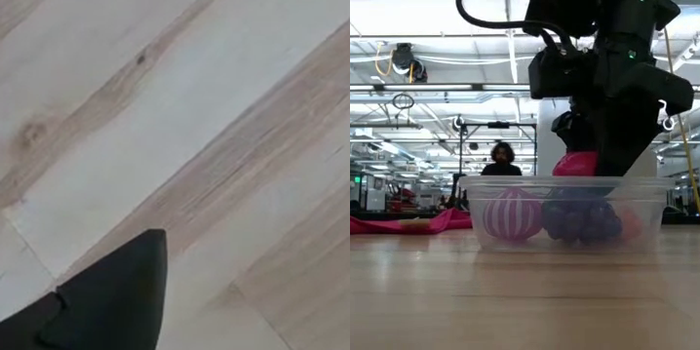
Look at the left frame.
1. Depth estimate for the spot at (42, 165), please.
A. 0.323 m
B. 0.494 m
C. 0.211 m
C.
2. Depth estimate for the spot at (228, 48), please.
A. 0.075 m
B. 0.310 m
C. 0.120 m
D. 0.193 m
D.
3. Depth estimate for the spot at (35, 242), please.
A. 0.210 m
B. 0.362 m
A.
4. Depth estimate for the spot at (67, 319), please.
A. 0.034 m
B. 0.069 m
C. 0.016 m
B.
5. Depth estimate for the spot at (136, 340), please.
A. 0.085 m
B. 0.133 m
A.
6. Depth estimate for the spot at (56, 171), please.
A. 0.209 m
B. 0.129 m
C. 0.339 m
A.
